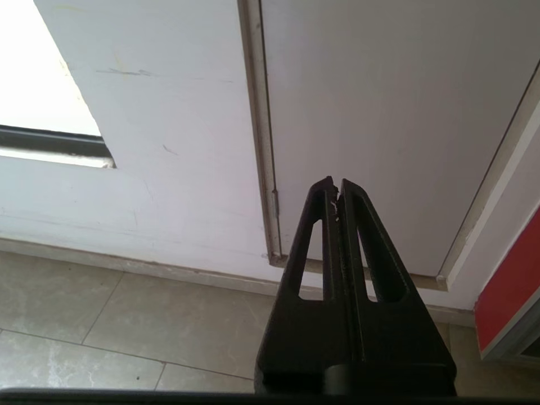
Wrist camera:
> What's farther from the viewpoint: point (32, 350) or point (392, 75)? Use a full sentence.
Between point (32, 350) and point (392, 75), the more distant from the lens is point (32, 350).
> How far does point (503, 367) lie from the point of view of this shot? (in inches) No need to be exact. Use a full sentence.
Relative to the camera, point (503, 367) sits at a depth of 42 in.
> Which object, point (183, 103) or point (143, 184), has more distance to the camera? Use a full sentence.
Ranking point (183, 103) and point (143, 184) by depth, the farther comes out as point (143, 184).
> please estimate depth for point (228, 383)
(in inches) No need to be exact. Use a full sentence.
The depth of point (228, 383) is 45 in.
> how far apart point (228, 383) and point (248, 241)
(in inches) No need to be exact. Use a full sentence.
Taking depth into account, point (228, 383) and point (248, 241) are 17 in apart.
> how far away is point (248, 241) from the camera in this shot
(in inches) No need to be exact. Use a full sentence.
The camera is separated from point (248, 241) by 45 in.
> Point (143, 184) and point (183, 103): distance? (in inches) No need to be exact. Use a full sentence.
From point (143, 184) to point (183, 103) it is 13 in.
